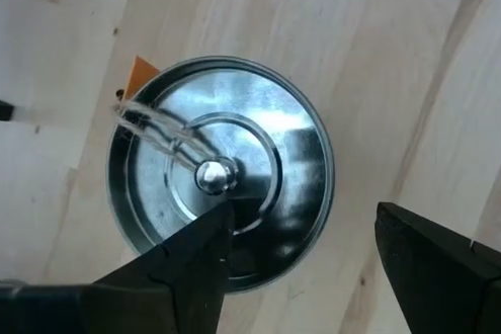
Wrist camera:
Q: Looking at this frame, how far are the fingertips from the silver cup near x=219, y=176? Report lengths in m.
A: 0.030 meters
